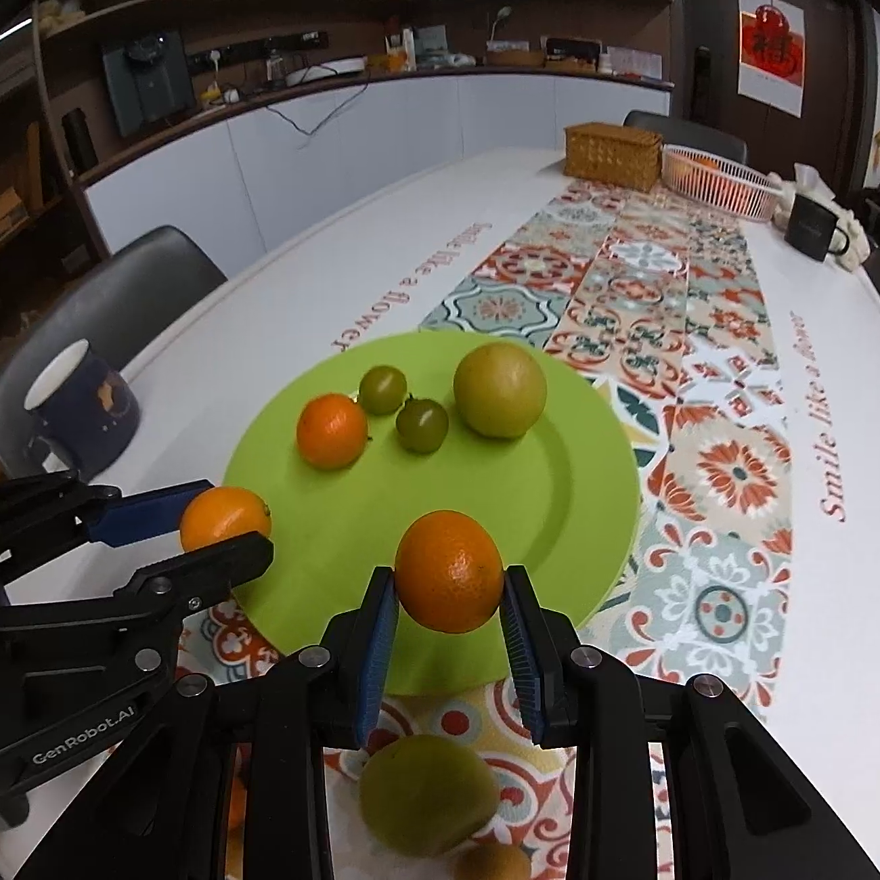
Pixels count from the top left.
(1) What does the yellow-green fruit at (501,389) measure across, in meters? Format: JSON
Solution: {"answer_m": 0.047}
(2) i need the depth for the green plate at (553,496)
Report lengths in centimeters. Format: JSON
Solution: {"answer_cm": 20.3}
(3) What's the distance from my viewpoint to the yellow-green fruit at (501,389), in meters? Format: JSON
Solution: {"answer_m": 0.201}
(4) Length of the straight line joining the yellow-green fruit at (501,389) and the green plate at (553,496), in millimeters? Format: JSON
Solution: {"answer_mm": 59}
